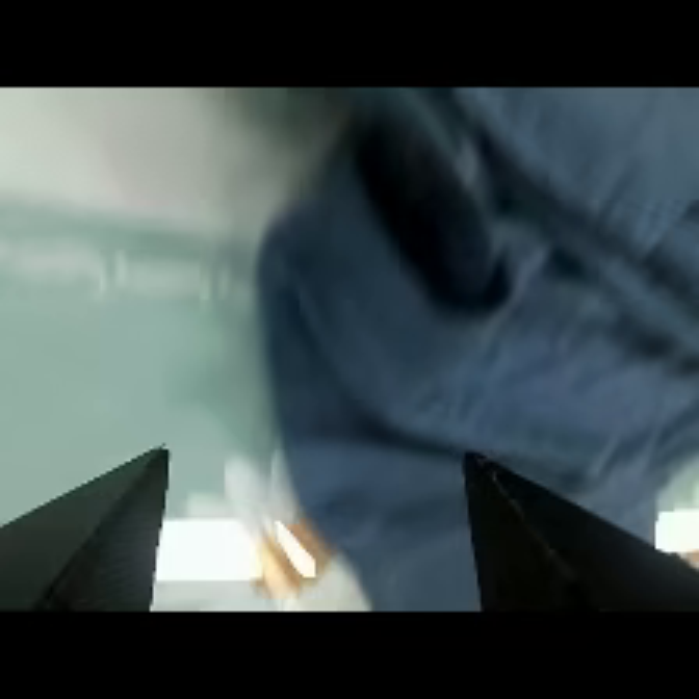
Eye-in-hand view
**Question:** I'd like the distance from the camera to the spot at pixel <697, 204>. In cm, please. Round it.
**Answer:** around 36 cm

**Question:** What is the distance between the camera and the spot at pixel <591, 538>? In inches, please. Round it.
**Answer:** around 3 in

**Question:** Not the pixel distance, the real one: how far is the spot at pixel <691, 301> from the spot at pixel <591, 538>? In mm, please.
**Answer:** around 341 mm

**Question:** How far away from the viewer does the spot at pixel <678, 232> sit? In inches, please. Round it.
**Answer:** around 14 in

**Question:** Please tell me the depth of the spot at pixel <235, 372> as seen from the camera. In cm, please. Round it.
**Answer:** around 26 cm

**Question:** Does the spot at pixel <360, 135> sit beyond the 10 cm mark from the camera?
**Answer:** yes

